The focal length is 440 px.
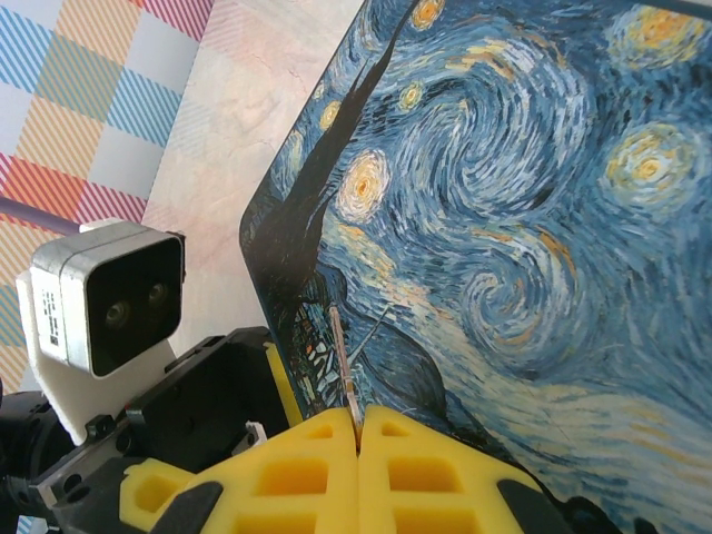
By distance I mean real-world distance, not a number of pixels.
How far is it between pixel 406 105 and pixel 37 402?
206 millimetres

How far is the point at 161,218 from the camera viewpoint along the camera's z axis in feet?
1.816

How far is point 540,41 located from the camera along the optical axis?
9.5 cm

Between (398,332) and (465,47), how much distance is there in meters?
0.075

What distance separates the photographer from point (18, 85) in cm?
57.2

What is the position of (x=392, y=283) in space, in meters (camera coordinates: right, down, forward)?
(0.011, 0.004, 0.114)

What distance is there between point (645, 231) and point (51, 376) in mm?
171

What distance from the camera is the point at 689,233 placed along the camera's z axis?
67 mm

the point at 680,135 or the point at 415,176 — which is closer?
the point at 680,135

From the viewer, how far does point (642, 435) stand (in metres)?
0.065

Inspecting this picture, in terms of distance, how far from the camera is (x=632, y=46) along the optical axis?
80 mm

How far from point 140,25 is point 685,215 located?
761mm

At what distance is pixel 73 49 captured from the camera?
0.598 m

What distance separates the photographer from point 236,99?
0.453m

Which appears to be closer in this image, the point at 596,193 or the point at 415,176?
the point at 596,193

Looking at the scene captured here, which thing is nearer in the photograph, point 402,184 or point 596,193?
point 596,193

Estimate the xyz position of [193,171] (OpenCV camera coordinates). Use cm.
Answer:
(-18.2, -11.2, 50.3)
